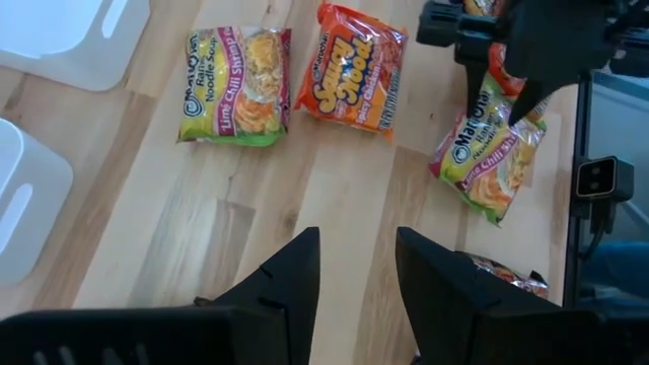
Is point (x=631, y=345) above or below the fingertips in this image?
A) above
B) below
B

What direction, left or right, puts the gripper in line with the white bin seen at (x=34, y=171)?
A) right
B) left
B

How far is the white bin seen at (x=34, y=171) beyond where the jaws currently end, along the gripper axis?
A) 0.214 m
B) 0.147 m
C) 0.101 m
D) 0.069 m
B

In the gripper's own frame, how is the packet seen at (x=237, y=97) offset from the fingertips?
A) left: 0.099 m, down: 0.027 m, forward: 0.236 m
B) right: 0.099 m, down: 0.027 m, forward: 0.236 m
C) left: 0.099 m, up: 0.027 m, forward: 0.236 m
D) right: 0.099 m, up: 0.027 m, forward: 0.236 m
C

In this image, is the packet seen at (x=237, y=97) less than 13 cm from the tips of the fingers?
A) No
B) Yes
A

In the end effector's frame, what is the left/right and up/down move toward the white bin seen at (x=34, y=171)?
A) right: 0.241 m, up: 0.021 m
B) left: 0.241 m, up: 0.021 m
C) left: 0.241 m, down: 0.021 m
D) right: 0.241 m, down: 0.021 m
C

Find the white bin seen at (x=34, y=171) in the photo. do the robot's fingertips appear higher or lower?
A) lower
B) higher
A

